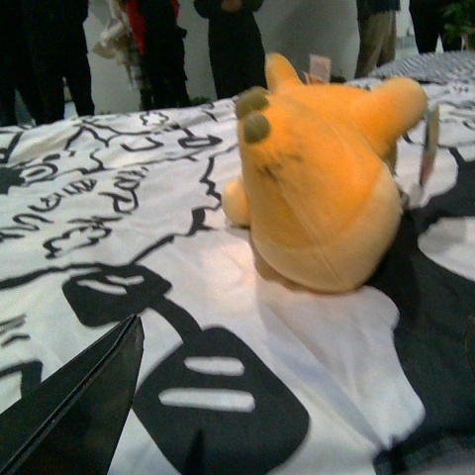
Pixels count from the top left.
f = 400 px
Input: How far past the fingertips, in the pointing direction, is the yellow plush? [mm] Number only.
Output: 125
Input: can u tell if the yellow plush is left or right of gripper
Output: right
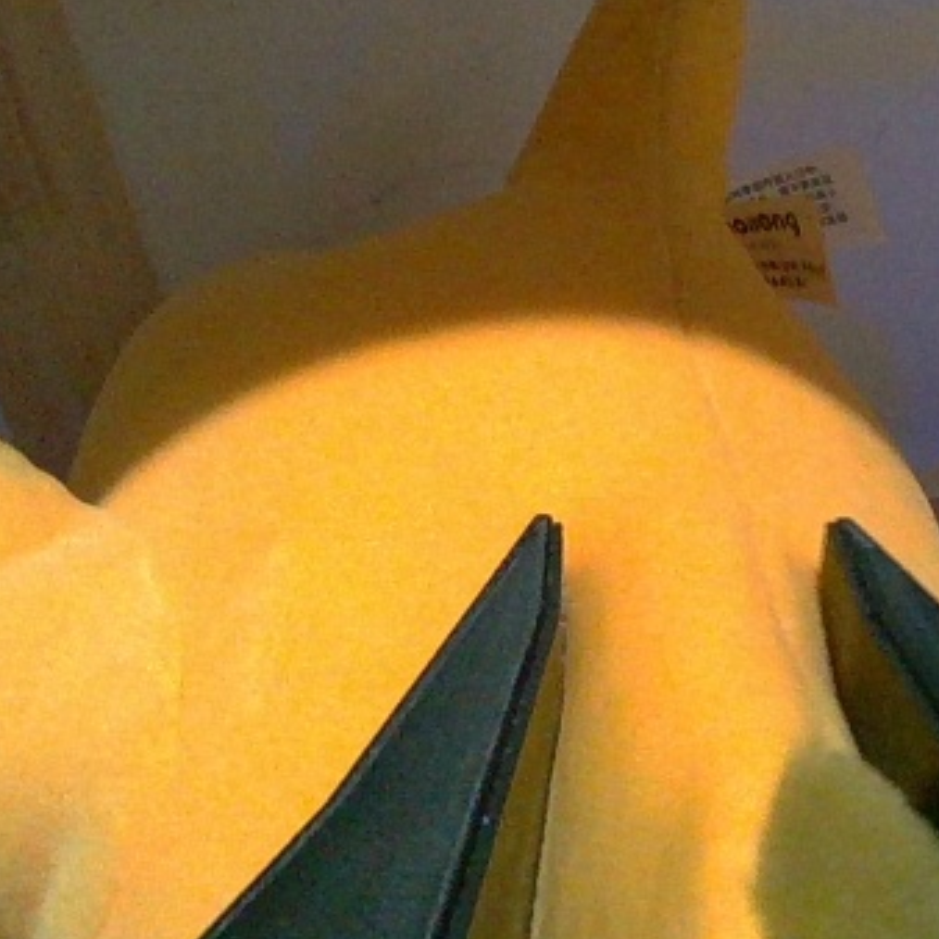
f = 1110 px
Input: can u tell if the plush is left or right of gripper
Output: left
